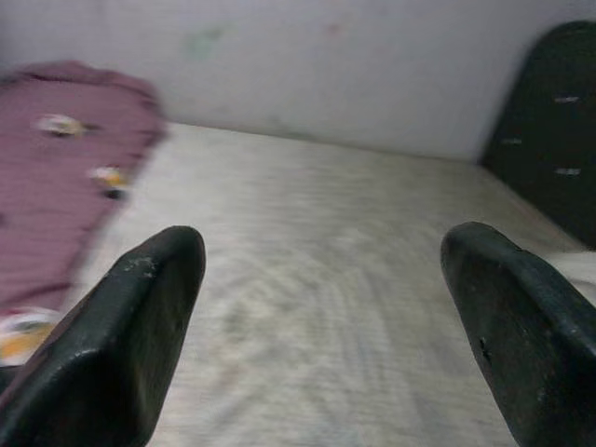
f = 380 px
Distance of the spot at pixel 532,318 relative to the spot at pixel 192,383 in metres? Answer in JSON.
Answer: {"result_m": 0.522}
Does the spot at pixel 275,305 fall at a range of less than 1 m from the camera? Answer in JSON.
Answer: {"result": true}
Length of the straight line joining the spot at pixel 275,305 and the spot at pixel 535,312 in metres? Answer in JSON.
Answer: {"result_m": 0.614}
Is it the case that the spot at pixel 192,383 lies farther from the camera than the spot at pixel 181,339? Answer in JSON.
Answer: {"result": true}
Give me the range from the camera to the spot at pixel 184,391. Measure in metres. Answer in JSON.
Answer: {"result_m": 0.498}
